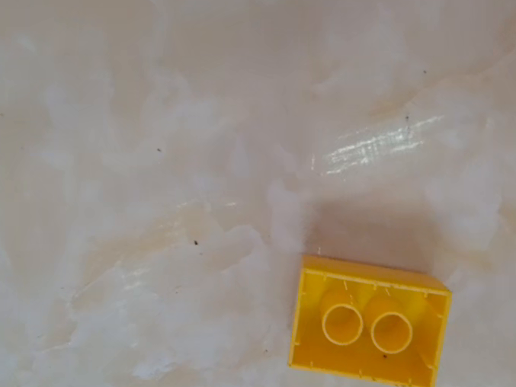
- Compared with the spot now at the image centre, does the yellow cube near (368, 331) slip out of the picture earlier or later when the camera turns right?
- Later
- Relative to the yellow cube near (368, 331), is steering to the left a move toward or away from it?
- Away from
